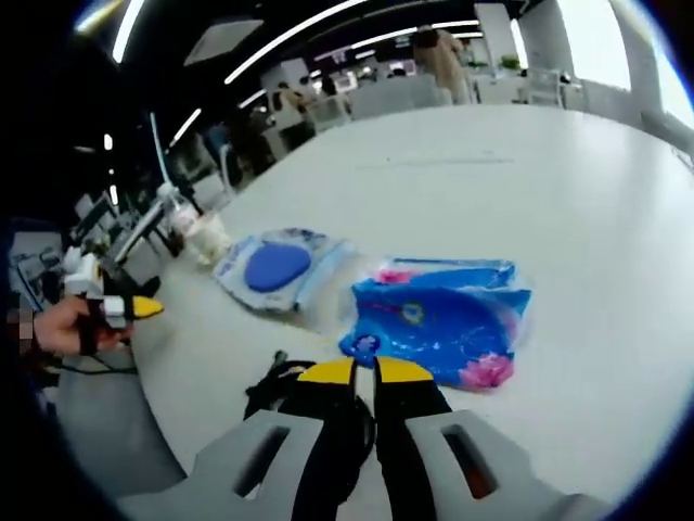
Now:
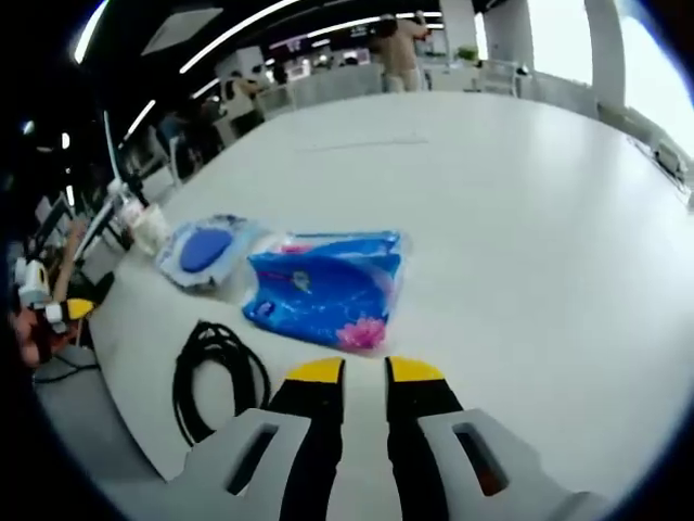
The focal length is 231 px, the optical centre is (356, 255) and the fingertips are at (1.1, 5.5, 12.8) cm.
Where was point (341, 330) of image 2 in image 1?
[463, 369]
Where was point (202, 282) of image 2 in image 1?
[280, 307]
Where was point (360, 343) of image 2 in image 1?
[485, 383]
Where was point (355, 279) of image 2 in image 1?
[475, 314]
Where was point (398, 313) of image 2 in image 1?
[525, 351]
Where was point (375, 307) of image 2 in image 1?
[498, 344]
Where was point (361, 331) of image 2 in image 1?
[485, 370]
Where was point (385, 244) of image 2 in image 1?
[498, 275]
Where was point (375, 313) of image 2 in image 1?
[498, 350]
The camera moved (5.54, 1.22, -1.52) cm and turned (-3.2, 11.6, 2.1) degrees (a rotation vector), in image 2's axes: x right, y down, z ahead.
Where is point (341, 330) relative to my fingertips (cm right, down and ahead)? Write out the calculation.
Same point in image 1: (463, 369)
Lens distortion: too large to triangulate
Depth ≈ 15.7 cm
Right of the camera ≈ -1.1 cm
Down from the camera ≈ 5.3 cm
Offset = (right, down, depth) − fingertips = (-1.1, 5.3, 15.7) − (1.1, 5.5, 12.8) = (-2.2, -0.2, 2.9) cm
Between the fingers? no
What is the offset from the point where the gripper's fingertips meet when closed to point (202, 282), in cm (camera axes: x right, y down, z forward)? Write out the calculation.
Same point in image 1: (280, 307)
Lens distortion: too large to triangulate
Depth ≈ 21.5 cm
Right of the camera ≈ -17.3 cm
Down from the camera ≈ 3.1 cm
Offset = (right, down, depth) − fingertips = (-17.3, 3.1, 21.5) − (1.1, 5.5, 12.8) = (-18.4, -2.4, 8.7) cm
Between the fingers? no
